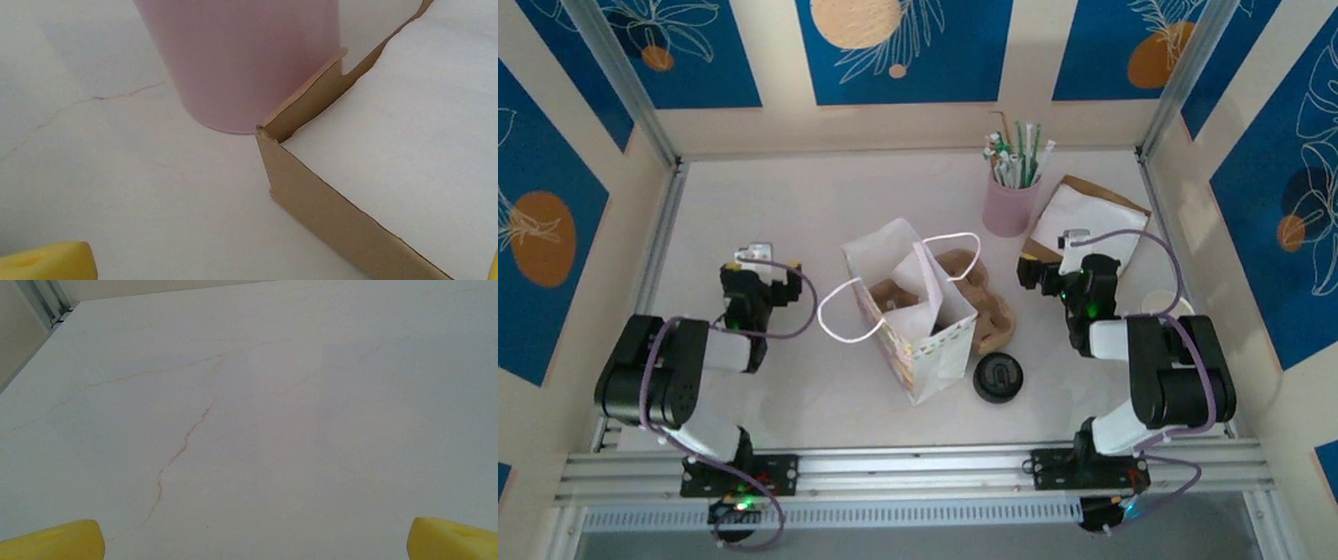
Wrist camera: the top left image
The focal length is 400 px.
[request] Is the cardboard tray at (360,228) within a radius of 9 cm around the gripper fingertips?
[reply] yes
